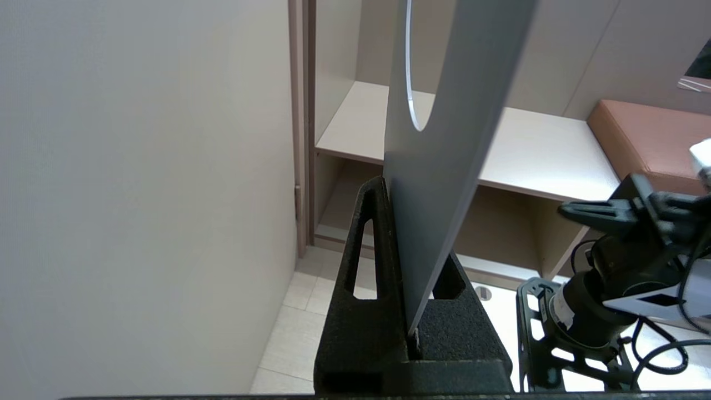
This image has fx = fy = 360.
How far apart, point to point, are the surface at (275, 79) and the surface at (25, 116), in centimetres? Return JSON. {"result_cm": 50.7}
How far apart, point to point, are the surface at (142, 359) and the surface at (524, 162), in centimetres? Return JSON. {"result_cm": 98.0}
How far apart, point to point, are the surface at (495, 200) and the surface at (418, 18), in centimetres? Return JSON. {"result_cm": 71.5}
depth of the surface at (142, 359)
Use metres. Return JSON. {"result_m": 0.440}
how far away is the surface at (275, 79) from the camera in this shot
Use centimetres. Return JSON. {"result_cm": 72.2}
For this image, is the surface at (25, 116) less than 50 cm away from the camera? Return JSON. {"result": true}
